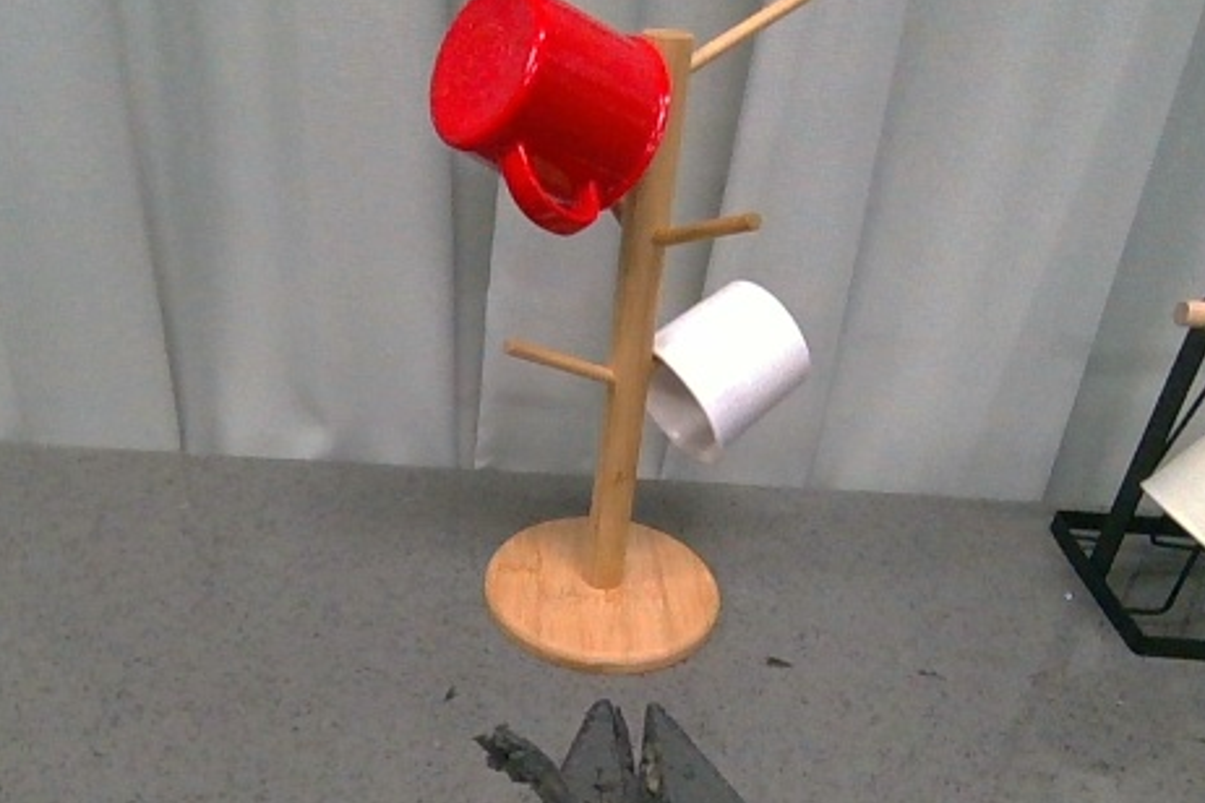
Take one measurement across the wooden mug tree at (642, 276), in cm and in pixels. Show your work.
Physical size ≈ 29.0 cm
Edge pixels: (584, 669), (679, 32)
Size in pixels = √((679 − 584)² + (669 − 32)²) = 644 px
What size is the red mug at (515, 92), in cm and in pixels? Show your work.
Physical size ≈ 9.1 cm
Edge pixels: (439, 54), (648, 160)
Size in pixels = √((648 − 439)² + (160 − 54)²) = 234 px
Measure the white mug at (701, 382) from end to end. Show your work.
Physical size ≈ 9.0 cm
Edge pixels: (657, 424), (783, 307)
Size in pixels = √((783 − 657)² + (424 − 307)²) = 172 px
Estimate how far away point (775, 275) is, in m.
0.606
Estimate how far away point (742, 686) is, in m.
0.527
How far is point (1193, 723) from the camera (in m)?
0.525
